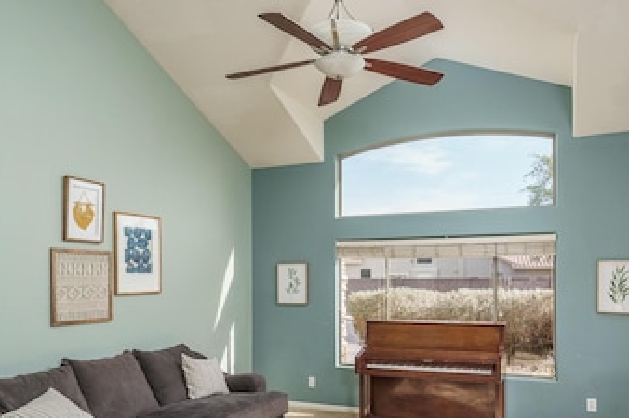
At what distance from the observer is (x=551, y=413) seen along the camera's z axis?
5051 millimetres

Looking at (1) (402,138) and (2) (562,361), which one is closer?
(2) (562,361)

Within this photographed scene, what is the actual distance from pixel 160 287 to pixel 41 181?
149 centimetres

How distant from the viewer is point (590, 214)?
16.8ft

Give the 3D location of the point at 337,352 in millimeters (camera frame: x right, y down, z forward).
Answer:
(263, 1604, 6060)

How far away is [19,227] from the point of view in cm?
387

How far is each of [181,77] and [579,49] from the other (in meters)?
3.43

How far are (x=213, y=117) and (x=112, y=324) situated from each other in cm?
242

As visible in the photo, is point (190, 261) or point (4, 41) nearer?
point (4, 41)

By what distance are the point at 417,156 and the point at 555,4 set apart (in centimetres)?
223

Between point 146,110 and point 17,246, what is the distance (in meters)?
1.80

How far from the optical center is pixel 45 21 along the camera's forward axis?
427 centimetres

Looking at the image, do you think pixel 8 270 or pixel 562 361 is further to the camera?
pixel 562 361

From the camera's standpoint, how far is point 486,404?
4.97 meters

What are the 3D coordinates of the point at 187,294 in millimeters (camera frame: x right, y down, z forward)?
(-1249, 862, 5487)

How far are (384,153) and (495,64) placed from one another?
1417 millimetres

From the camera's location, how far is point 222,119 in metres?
5.98

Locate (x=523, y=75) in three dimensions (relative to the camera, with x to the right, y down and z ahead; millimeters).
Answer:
(1999, -1245, 5476)

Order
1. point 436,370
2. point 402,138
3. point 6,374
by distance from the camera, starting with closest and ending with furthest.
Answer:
point 6,374, point 436,370, point 402,138

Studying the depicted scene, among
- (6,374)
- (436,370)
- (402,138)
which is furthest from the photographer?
(402,138)

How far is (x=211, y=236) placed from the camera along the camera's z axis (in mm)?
5930

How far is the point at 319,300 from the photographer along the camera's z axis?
245 inches

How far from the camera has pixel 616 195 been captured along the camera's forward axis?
5057 millimetres
